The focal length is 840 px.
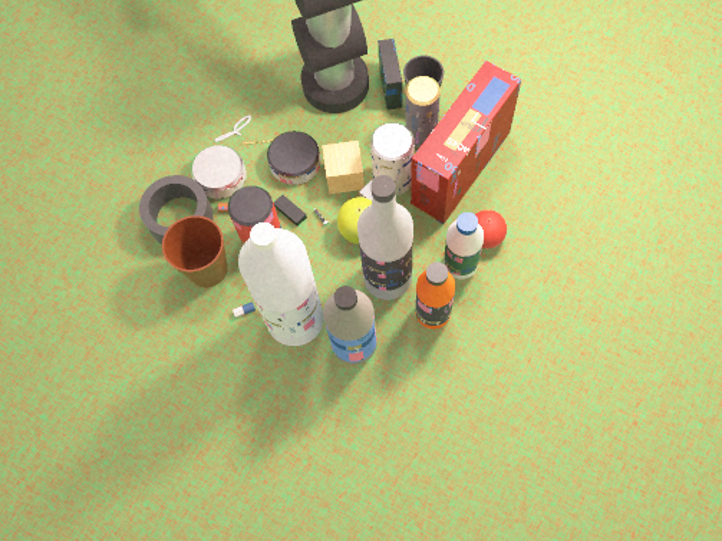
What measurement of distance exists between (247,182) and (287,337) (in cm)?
29.4

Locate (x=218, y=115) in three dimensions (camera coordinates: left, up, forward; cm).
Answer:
(24.0, 26.2, 143.3)

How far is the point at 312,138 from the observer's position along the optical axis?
136.8cm

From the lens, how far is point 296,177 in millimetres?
1348

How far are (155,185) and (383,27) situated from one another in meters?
0.493

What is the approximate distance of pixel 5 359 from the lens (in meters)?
1.286

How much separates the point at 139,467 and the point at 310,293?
0.363 m

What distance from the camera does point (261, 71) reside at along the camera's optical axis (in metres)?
1.463

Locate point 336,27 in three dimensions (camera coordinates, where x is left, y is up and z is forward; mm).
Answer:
(35, 355, 1234)

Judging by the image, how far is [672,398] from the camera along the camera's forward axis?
1211 mm

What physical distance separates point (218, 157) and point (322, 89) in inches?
8.12

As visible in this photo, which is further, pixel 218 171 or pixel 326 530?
pixel 218 171

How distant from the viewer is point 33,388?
126.6 cm

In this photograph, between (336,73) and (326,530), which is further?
(336,73)

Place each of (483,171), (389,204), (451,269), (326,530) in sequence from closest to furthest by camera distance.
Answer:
(389,204) < (326,530) < (451,269) < (483,171)

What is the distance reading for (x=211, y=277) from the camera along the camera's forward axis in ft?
4.173

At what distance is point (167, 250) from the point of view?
4.084 ft
